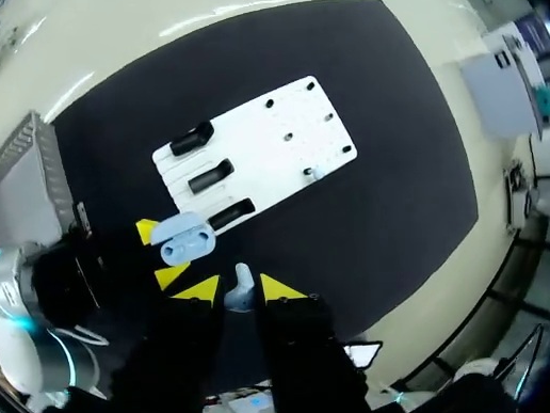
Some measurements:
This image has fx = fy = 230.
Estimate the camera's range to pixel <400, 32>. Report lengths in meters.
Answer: 0.380 m
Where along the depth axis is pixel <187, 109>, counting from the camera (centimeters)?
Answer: 30.9 cm
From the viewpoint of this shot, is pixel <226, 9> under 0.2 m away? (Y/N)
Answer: N
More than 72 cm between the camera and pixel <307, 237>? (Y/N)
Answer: N
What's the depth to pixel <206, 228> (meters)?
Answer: 0.175 m
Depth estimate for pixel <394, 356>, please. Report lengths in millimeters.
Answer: 913 mm
